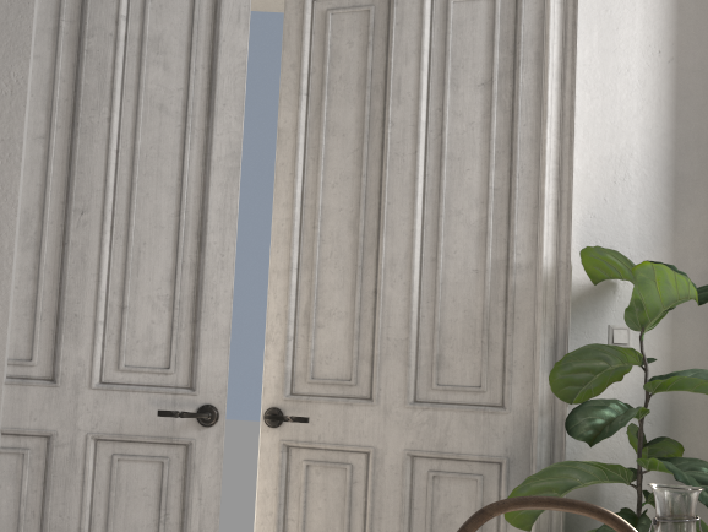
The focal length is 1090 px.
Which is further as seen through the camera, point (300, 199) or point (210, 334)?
point (300, 199)

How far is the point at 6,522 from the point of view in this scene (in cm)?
370

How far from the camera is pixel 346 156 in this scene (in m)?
4.24

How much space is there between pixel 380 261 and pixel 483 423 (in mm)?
709

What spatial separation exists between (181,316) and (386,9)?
1.46 metres

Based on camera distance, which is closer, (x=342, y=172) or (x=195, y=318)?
(x=195, y=318)

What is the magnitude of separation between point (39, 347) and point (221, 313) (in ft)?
2.16

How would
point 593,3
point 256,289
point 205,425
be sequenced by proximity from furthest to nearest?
point 256,289
point 593,3
point 205,425

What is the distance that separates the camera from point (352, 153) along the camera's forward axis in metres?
4.24

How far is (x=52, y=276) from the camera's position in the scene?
382 centimetres

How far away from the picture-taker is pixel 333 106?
14.1ft

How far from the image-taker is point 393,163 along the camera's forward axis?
164 inches

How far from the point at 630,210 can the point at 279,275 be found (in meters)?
1.32

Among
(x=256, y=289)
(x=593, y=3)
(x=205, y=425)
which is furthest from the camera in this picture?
(x=256, y=289)

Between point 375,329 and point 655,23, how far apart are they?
4.93 feet

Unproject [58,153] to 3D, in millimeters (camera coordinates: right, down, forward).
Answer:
(-1073, -407, 3873)

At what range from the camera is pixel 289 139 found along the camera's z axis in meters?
4.31

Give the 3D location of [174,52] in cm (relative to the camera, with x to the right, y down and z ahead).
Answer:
(-66, -78, 395)

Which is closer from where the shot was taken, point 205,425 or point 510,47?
point 205,425

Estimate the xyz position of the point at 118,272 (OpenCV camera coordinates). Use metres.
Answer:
(-0.85, 0.02, 3.84)

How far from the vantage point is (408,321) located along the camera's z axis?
4.05 metres

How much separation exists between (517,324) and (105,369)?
4.83 feet

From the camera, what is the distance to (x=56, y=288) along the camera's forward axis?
381cm
